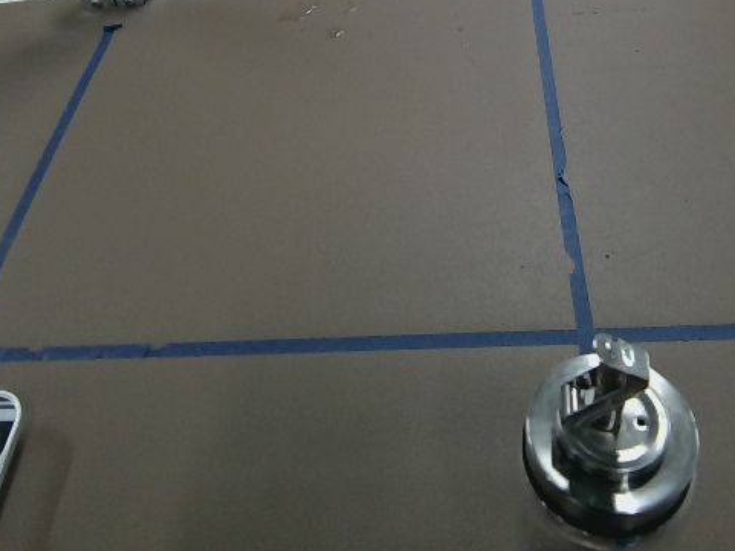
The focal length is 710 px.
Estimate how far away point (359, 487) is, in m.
0.37
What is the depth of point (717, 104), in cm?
53.6
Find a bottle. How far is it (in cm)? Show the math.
Pixel: (611, 435)
Endpoints: (541, 502), (679, 389)
Size in the image = sqrt((679 - 541)^2 + (502 - 389)^2) = 178 px
Actual size ≈ 5.5 cm
Distance = focal length * actual size / size in the image = 710 * 5.5 / 178 = 21.9 cm
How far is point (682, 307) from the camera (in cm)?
42.6
